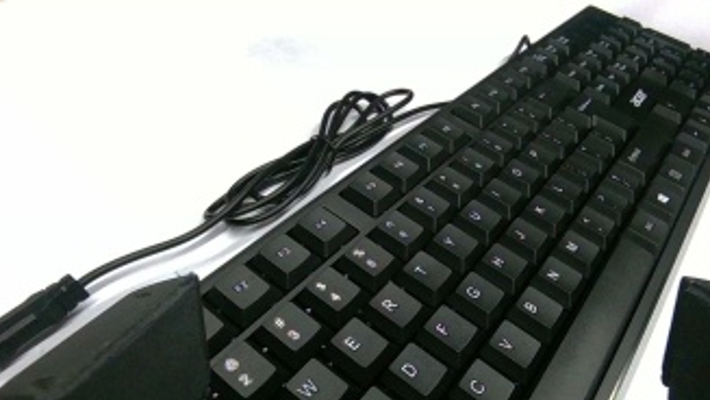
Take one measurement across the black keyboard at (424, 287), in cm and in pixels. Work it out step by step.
Real span ~ 13.1 cm
Edges: (279, 224), (622, 373)
Apparent span = sqrt((622 - 279)**2 + (373 - 224)**2) = 374 px
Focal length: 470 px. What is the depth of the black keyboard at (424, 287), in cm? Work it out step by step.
Depth = focal length * real span / apparent span = 470 * 13.1 / 374 = 16.5 cm
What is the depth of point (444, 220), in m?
0.188
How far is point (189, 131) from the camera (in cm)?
23.3
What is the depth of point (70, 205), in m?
0.192
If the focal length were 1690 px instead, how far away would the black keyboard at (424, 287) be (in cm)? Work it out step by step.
Depth = focal length * real span / apparent span = 1690 * 13.1 / 374 = 59.2 cm
